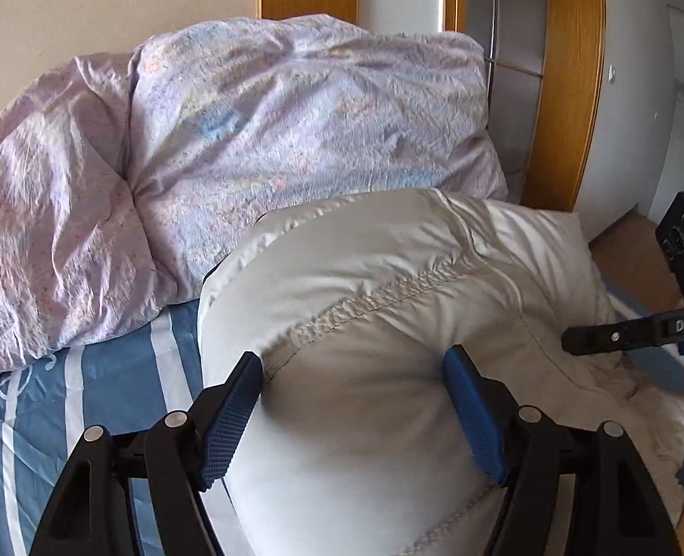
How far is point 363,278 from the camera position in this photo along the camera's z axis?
13.4 centimetres

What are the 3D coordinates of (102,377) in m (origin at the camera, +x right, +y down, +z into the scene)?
(-0.258, 0.107, 0.251)

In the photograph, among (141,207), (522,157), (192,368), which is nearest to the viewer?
(192,368)

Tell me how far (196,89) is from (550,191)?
1.486 metres

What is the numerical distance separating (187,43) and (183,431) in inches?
15.04

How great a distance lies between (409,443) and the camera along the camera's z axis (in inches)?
3.63

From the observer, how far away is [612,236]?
179.4cm

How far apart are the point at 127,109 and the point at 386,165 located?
0.329m

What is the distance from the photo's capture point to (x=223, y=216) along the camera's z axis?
1.051 ft

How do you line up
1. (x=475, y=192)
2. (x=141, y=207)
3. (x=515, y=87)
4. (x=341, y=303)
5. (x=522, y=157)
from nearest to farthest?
(x=341, y=303) → (x=141, y=207) → (x=475, y=192) → (x=515, y=87) → (x=522, y=157)

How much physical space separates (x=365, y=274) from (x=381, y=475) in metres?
0.082

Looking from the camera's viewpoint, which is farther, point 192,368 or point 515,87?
point 515,87

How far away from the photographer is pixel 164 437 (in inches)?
2.50

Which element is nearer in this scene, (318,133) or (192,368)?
(192,368)

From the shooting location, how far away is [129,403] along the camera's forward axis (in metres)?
0.234

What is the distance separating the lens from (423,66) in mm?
370

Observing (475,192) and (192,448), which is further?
(475,192)

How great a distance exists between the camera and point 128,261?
280mm

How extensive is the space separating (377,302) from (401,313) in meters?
0.011

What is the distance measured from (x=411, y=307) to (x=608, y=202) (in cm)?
218.6

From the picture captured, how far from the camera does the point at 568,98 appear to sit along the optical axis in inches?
36.42

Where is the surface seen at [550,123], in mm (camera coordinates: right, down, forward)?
(941, -702, 1060)

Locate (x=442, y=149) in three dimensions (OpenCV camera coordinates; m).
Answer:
(0.143, -0.184, 0.405)
